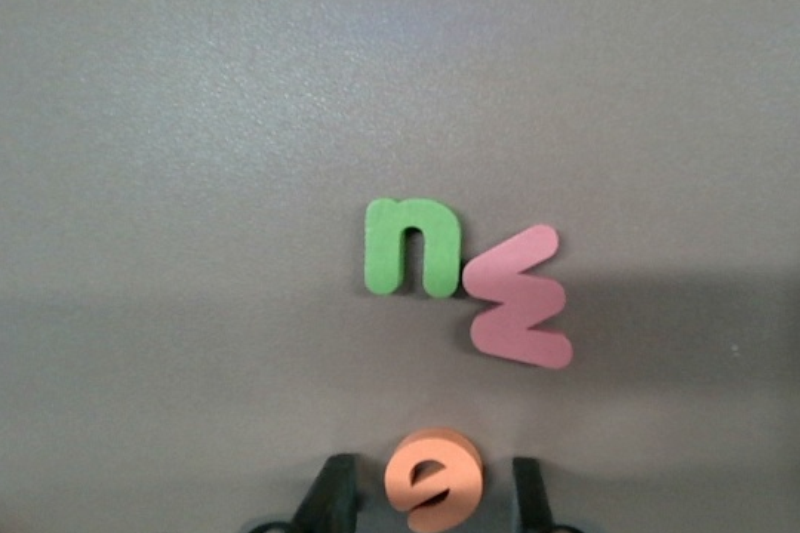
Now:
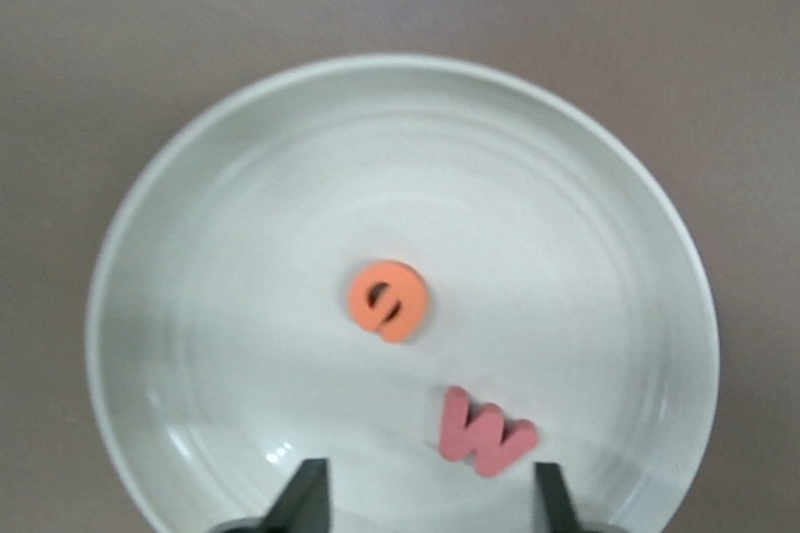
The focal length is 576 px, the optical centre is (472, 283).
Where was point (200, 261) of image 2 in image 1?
out of view
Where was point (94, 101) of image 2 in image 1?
[763, 170]
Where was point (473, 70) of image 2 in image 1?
out of view
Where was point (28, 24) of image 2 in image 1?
[662, 108]
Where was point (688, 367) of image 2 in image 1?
out of view
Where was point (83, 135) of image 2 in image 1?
[758, 220]
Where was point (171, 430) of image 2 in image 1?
out of view
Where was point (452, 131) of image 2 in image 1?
out of view
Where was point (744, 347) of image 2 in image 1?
out of view
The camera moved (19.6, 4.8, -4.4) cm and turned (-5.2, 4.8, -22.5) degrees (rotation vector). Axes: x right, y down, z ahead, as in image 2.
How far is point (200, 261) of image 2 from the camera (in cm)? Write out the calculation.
In image 1: out of view, so can't triangulate
Estimated depth ≈ 18.8 cm
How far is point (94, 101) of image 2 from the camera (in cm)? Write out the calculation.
In image 1: (763, 170)
Lens distortion: small
Corrected for the turn = (763, 170) rotated by (5.2, -4.8, 22.5) degrees = (739, 230)
Parallax in x = 739 − 94 = 645 px
Pixels from centre = 739 − 472 = 267 px
Depth = (focal length × move right − pixels from centre × move ahead) ÷ parallax = (576 × 19.6 − 267 × (-4.4)) ÷ 645 = (11289.6 − (-1174.8)) ÷ 645 = 12464.4 ÷ 645 = 19.3 cm
